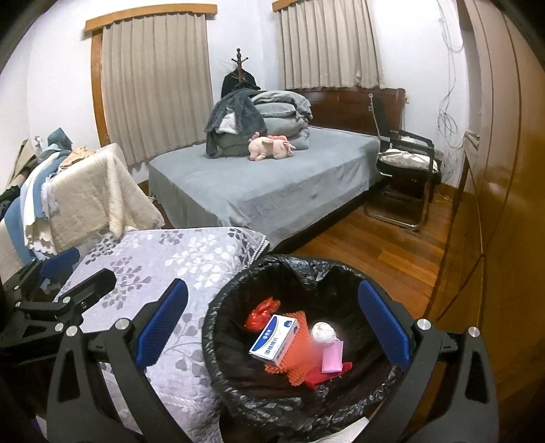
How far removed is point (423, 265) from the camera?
100.8 centimetres

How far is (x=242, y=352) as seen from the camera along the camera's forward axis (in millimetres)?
325

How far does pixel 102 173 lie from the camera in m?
0.543

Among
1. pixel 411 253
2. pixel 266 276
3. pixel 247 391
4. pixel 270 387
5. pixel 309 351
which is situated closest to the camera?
pixel 247 391

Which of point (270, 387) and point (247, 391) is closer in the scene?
point (247, 391)

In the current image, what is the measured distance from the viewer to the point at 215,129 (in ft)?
4.710

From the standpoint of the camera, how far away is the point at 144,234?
60.0cm

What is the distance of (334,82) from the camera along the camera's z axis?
2026mm

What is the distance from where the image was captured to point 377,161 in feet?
4.191

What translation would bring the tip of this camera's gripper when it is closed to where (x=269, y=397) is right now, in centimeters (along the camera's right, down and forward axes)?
(-0.6, 19.8, 8.0)

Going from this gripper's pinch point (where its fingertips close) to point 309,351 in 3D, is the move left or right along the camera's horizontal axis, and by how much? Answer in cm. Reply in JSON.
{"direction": "right", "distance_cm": 6.6}

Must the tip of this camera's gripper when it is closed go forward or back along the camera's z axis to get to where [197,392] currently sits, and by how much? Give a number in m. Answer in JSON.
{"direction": "forward", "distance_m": 0.100}

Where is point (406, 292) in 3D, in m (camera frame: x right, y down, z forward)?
(0.691, 0.358, 0.881)

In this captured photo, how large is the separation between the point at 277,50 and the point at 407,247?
3128 mm

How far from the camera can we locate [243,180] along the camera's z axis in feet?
3.307

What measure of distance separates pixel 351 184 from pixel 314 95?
1701 millimetres

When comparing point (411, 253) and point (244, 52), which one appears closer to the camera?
point (411, 253)

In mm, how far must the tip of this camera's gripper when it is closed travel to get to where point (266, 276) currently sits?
295

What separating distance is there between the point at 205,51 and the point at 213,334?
3.174 meters

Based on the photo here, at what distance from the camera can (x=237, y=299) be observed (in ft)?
1.226

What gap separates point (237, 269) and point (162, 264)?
0.202 metres

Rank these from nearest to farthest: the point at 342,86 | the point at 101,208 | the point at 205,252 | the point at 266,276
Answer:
1. the point at 266,276
2. the point at 205,252
3. the point at 101,208
4. the point at 342,86

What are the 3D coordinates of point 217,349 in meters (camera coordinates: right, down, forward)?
(-0.085, 0.192, 0.268)

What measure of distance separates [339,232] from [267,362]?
45.56 inches

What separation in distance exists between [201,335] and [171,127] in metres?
2.692

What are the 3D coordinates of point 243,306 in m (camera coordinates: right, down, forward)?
(-0.060, 0.164, 0.387)

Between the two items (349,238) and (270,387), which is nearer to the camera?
(270,387)
